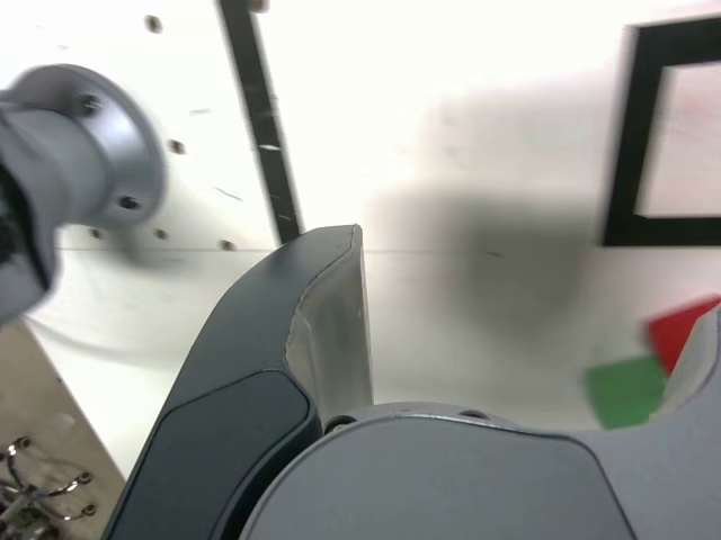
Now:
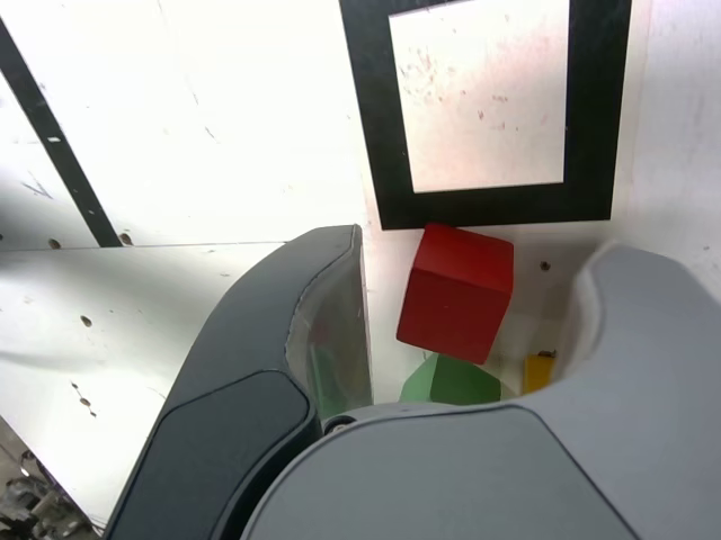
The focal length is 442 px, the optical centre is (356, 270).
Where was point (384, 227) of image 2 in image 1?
[605, 244]
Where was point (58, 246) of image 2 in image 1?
[230, 248]
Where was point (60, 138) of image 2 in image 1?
[279, 147]
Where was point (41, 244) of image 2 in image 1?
[209, 245]
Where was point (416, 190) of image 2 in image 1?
[643, 214]
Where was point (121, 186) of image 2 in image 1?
[330, 194]
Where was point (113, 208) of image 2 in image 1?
[312, 215]
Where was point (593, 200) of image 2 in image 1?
out of view
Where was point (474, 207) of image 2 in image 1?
[696, 232]
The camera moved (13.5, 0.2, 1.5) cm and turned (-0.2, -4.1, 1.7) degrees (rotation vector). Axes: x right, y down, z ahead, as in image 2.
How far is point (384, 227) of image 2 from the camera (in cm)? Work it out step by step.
Same point in image 1: (605, 244)
Lens distortion: small
With the camera's turn undone = (605, 244) rotated by (0.2, 4.1, -1.7) degrees = (648, 233)
Parallax in x = 648 - 384 = 264 px
Pixels from centre = 648 - 356 = 292 px
Depth = (focal length × move right - pixels from centre × move ahead) / parallax = (442 × 13.5 - 292 × 1.5) / 264 = (5967 - 438) / 264 = 5529 / 264 = 20.9 cm
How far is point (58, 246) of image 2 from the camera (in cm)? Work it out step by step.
Same point in image 1: (230, 248)
Lens distortion: small
With the camera's turn undone = (230, 248) rotated by (0.2, 4.1, -1.7) degrees = (263, 250)
Parallax in x = 263 - 58 = 205 px
Pixels from centre = 263 - 356 = -93 px
Depth = (focal length × move right - pixels from centre × move ahead) / parallax = (442 × 13.5 - (-93) × 1.5) / 205 = (5967 - (-139.5)) / 205 = 6106.5 / 205 = 29.8 cm
